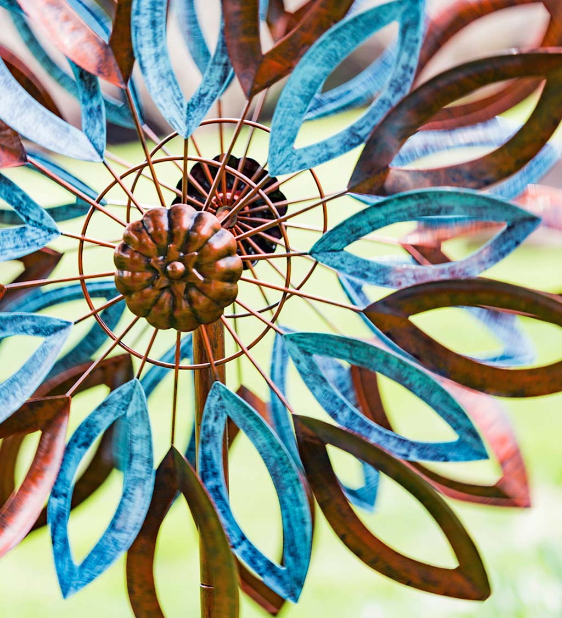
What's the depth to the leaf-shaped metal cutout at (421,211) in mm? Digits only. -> 595
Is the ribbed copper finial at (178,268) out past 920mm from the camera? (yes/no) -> No
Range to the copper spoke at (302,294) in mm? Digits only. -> 669
